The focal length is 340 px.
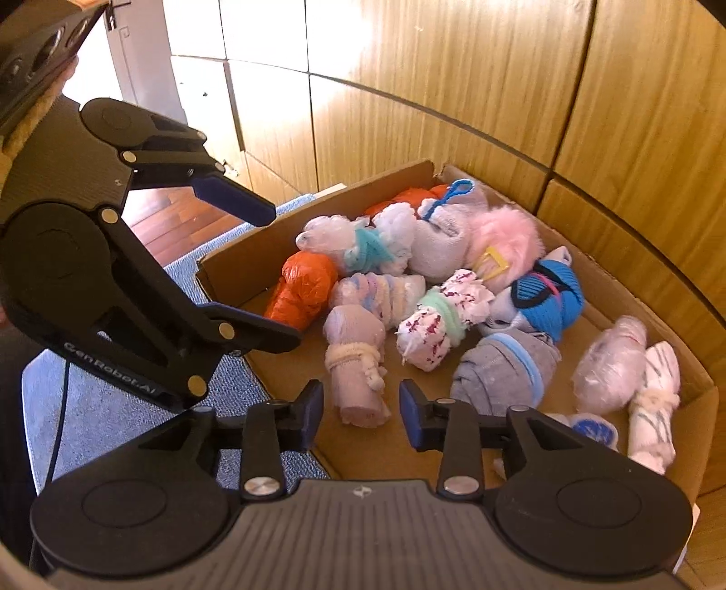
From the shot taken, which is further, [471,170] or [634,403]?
[471,170]

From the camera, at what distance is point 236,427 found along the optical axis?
8.4cm

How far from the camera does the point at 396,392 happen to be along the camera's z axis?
191 millimetres

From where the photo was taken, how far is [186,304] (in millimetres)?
104

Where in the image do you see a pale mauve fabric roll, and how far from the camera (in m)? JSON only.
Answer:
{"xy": [356, 359], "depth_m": 0.172}

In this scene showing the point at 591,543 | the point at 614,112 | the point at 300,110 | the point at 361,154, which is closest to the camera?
the point at 591,543

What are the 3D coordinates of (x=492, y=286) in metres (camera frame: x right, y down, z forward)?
(0.080, -0.014, 0.204)

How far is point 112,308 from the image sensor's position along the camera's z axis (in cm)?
8.1

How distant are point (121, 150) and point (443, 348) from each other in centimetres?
19.5

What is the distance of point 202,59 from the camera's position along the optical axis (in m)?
0.611

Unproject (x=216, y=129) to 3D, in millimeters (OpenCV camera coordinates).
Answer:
(-419, -502, 777)

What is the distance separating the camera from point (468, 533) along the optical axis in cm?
4.4

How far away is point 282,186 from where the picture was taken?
2.080 ft

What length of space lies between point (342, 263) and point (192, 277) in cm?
13.0

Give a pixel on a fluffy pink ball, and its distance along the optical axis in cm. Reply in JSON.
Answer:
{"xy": [507, 237], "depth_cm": 20.4}

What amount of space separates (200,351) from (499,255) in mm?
179

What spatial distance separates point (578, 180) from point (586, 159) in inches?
0.74

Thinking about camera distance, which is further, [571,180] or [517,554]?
[571,180]

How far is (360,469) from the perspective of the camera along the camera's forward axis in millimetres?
163
